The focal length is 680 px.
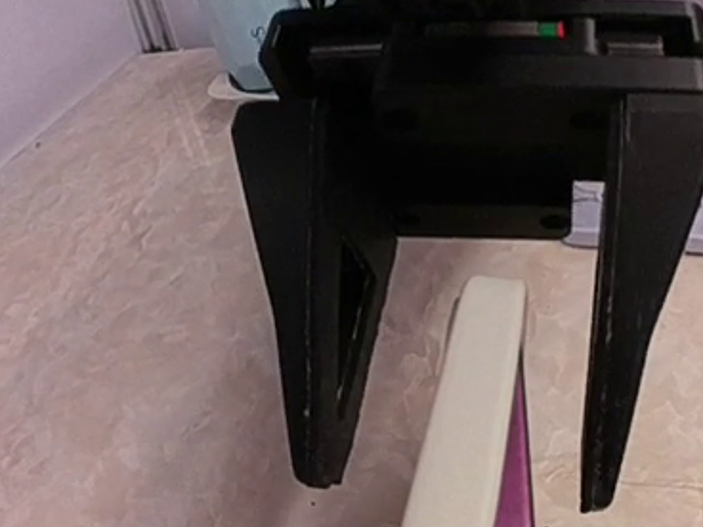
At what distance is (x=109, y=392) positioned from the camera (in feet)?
1.108

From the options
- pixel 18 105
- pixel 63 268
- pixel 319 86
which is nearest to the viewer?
pixel 319 86

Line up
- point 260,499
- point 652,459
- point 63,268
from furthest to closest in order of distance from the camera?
1. point 63,268
2. point 260,499
3. point 652,459

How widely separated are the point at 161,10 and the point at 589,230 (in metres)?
0.673

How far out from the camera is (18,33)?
63.8cm

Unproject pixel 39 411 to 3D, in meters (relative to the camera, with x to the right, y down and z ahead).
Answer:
(-0.172, 0.081, 0.339)

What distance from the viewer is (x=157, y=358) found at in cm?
34.9

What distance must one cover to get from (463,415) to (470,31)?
0.079m

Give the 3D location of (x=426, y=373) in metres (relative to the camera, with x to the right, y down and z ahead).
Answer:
(0.033, 0.049, 0.300)

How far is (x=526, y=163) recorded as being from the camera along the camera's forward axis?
0.150 m

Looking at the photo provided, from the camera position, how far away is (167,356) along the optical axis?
34.9 cm

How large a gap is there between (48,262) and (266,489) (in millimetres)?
269

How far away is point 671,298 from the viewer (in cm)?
29.4

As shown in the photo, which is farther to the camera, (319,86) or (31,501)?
(31,501)

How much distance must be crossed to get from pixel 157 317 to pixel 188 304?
1.9 cm

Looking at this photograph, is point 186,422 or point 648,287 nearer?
point 648,287

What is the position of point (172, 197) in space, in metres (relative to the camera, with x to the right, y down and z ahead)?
(-0.129, -0.046, 0.474)

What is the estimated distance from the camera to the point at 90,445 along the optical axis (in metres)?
0.312

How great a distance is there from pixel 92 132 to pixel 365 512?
0.489 metres

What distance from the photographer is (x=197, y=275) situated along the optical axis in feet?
1.296

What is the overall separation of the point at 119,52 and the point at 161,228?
437 mm

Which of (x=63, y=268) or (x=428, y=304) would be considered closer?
(x=428, y=304)

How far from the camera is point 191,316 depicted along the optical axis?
14.56 inches
